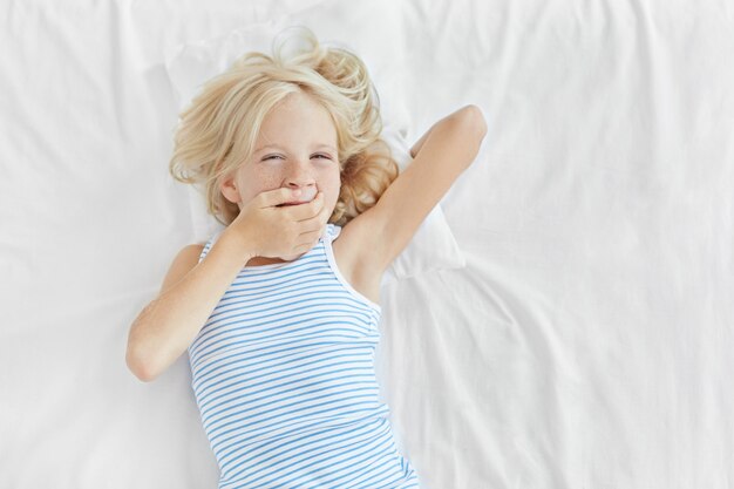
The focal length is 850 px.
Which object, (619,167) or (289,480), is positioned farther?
(619,167)

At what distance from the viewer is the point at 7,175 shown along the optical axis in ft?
5.19

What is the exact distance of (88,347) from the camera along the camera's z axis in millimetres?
1453

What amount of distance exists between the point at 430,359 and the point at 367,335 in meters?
0.13

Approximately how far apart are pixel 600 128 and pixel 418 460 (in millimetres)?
692

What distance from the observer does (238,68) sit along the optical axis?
1.48m

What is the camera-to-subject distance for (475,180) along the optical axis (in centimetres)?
155

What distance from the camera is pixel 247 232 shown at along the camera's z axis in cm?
134

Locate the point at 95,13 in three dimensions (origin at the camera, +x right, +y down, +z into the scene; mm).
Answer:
(-544, -463, 1704)

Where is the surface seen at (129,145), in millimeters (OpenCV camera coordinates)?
(-448, -186, 1606)

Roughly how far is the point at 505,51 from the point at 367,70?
282mm

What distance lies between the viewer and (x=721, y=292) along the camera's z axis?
1.45 meters

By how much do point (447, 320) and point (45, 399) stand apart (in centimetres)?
69

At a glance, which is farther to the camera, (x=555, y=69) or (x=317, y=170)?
(x=555, y=69)

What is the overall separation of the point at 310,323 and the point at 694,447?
0.65 meters

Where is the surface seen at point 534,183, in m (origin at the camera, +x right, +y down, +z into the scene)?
(0.30, -0.11, 1.55)

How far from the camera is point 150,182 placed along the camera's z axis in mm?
1582

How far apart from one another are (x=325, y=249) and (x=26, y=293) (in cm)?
54

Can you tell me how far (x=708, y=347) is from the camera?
1.42 meters

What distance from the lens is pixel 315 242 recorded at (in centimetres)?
141
